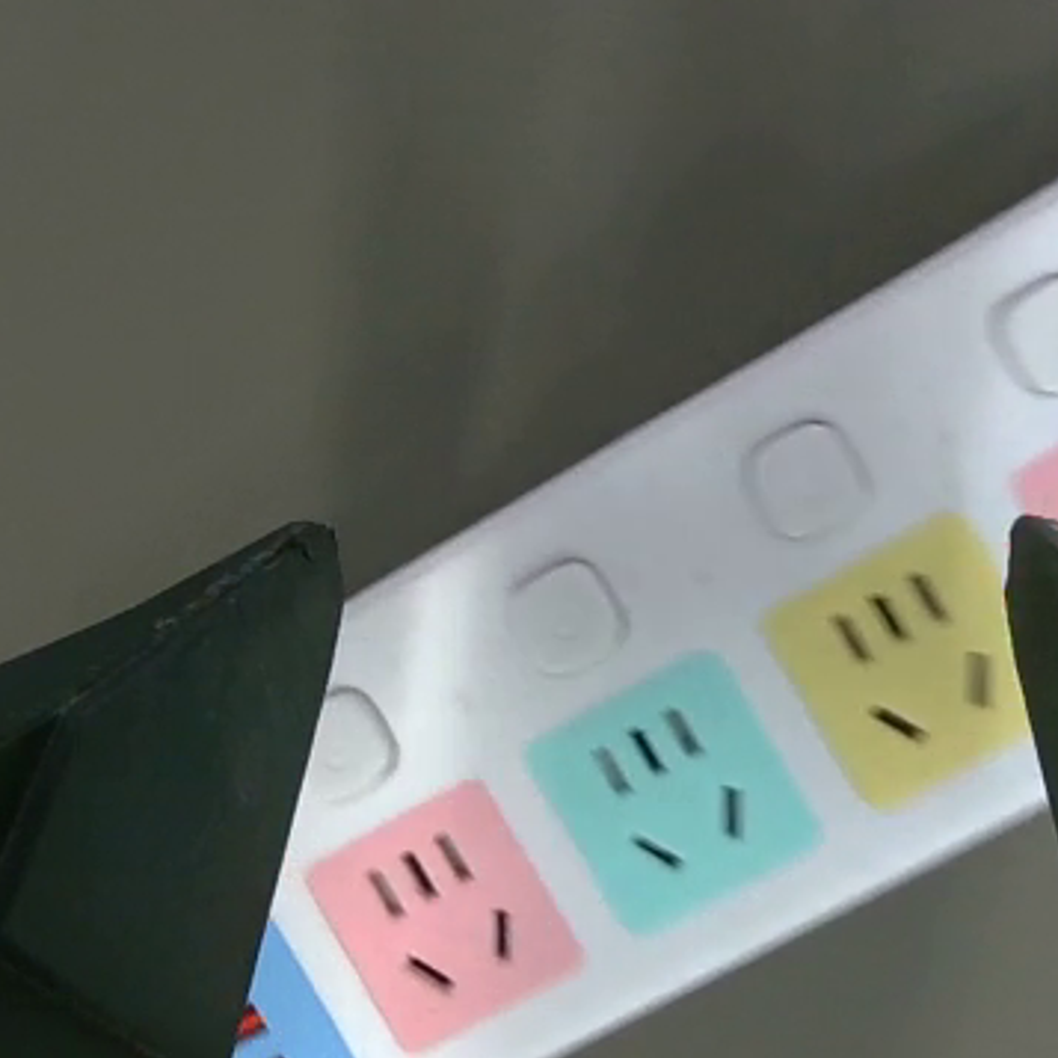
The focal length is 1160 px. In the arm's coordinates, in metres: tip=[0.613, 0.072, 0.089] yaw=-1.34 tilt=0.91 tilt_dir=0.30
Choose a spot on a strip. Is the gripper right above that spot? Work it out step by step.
Strip: at (810, 475)
Where the gripper would land: (680, 539)
Offset right in the picture ≈ 0.019 m
Offset up in the picture ≈ 0.009 m
Picture right, in the arm's axes = (cos(yaw), sin(yaw)) = (cos(-1.34), sin(-1.34)) = (0.229, -0.973)
Picture up, in the arm's axes = (-sin(yaw), cos(yaw)) = (0.973, 0.229)
Move = offset right × picture right + offset up × picture up = 0.019 × (0.229, -0.973) + 0.009 × (0.973, 0.229) = (0.013, -0.016) m
New position = tip + move = (0.613, 0.072) + (0.013, -0.016) = (0.626, 0.056) m
Distance to move = √(0.013² + (-0.016)²) = 0.021 m
Lined up (within 0.02 m)? 0.021 ≥ 0.02, so no
